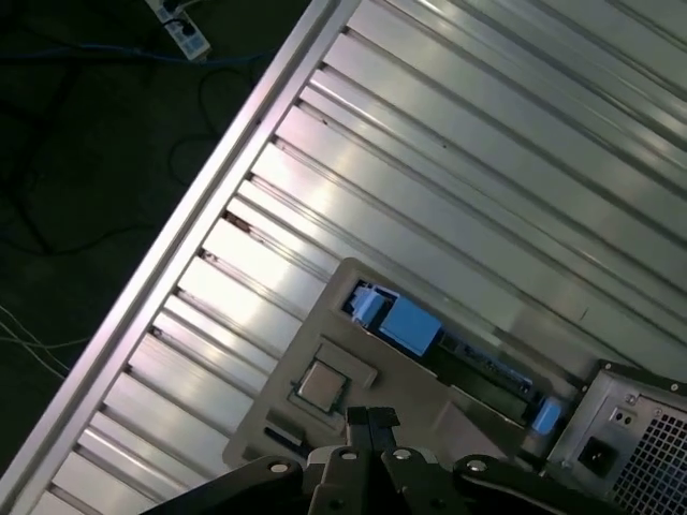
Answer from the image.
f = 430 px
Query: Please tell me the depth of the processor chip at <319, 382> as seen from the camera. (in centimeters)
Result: 36
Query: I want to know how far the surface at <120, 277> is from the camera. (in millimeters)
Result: 1194
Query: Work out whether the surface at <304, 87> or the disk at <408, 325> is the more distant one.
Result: surface at <304, 87>
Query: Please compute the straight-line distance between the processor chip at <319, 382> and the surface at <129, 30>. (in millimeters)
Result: 1289
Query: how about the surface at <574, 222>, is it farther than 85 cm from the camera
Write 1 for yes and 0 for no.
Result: 0
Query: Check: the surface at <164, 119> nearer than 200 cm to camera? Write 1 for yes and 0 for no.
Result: 1
